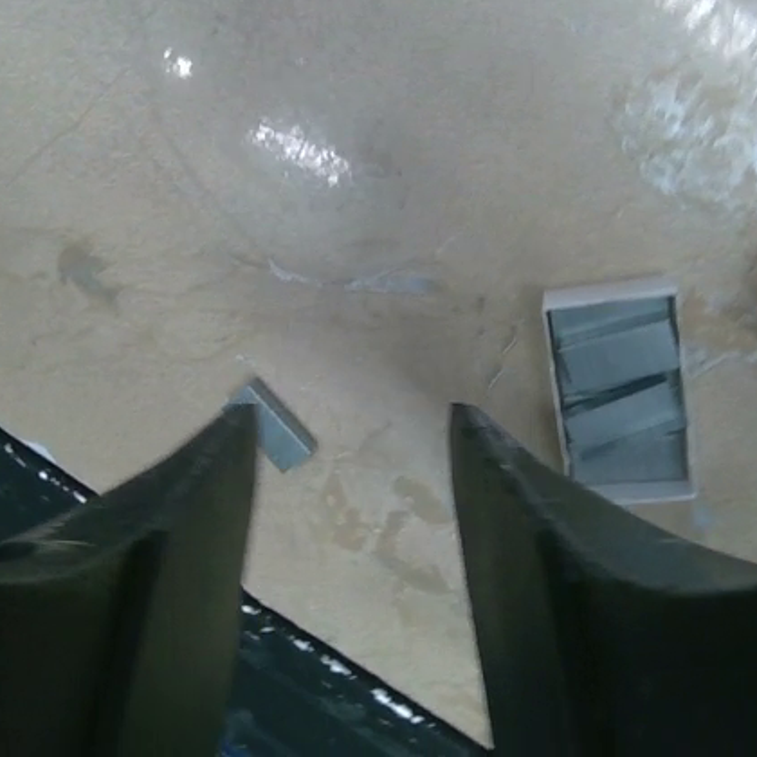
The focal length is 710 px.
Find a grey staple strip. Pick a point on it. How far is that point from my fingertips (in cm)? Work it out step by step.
Where the fingertips would meet: at (351, 421), depth ≈ 14.9 cm
Grey staple strip: at (285, 440), depth ≈ 20.4 cm
Forward = object depth − fingertip depth = 20.4 − 14.9 = 5.5 cm
Right of the fingertips ≈ -2.0 cm
Down from the fingertips ≈ 1.2 cm
Distance = √(forward² + right² + down²) = √(5.5² + (-2.0)² + 1.2²) = 6.0 cm
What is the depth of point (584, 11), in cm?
15.4
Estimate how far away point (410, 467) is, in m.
0.203
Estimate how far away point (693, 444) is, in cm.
17.6
